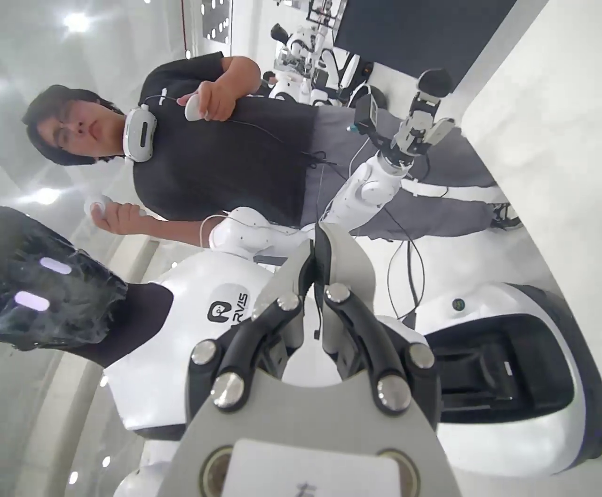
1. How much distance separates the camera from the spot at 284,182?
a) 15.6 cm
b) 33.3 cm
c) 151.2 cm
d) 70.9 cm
d
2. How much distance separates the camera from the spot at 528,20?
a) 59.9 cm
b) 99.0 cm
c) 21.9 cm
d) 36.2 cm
b
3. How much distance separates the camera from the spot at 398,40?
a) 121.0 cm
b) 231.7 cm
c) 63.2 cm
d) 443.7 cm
a
